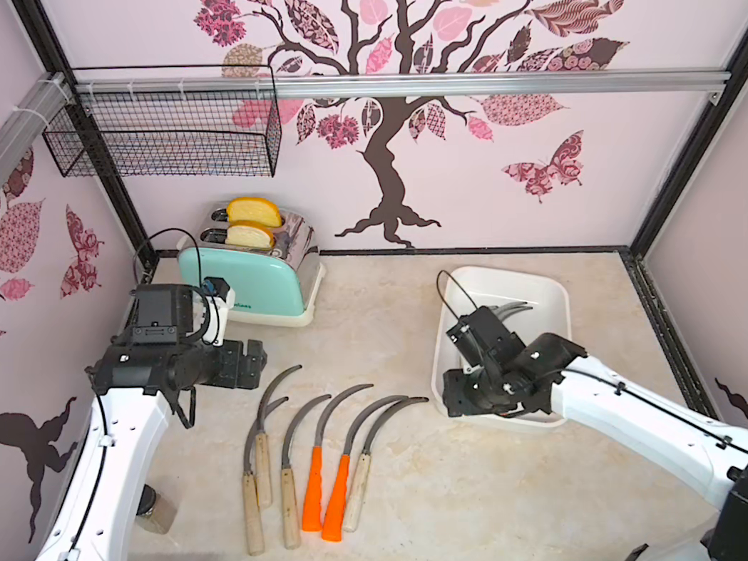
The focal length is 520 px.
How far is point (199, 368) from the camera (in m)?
0.641
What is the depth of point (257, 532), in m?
0.820
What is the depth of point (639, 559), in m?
0.650
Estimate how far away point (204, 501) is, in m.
0.879
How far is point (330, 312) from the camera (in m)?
1.135
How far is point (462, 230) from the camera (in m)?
1.253
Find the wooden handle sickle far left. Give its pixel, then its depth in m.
(254, 525), 0.831 m
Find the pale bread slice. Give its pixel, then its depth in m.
(247, 234), 0.997 m
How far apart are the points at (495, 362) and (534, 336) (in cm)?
50.2
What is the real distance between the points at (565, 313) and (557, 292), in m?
0.055
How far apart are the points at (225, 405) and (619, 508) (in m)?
0.717
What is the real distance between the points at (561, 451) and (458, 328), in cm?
40.9
